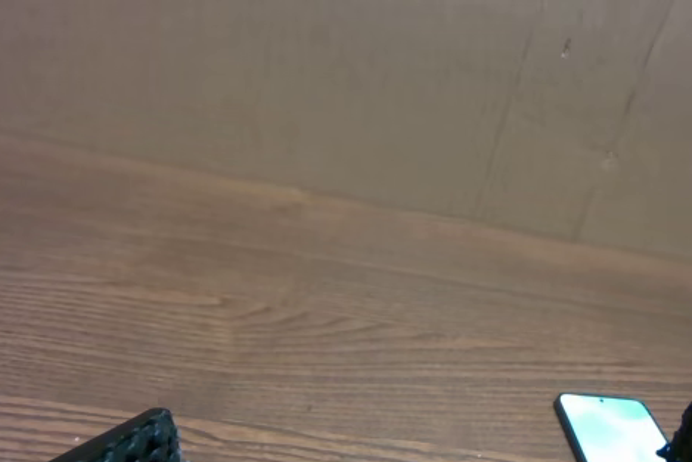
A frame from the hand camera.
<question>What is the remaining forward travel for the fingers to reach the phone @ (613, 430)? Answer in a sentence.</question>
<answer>The forward offset of the phone @ (613, 430) from the gripper's fingertips along the gripper's pointing direction is 188 millimeters.</answer>
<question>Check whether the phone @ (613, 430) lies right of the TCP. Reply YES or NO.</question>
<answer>YES</answer>
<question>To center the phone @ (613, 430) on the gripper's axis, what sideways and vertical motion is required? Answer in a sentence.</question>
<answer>The alignment correction needed for the phone @ (613, 430) in the tool frame is 141 millimeters to the right and 185 millimeters down.</answer>
